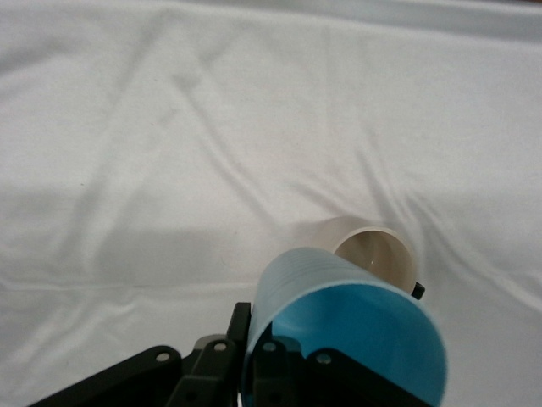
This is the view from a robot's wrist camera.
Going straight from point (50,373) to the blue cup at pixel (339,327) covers 0.37m.
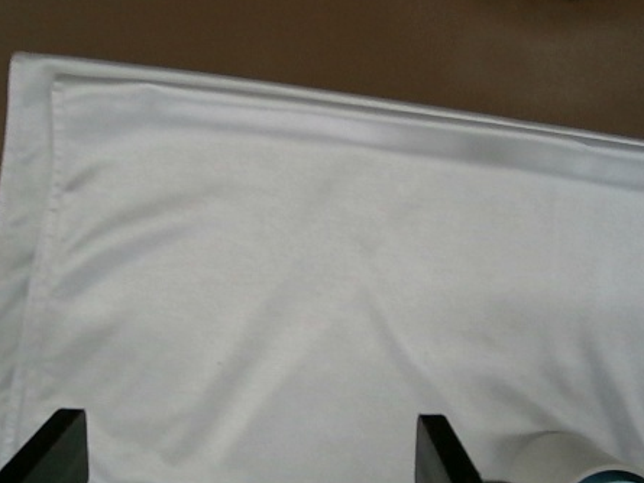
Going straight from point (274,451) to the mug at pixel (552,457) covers 0.23m.
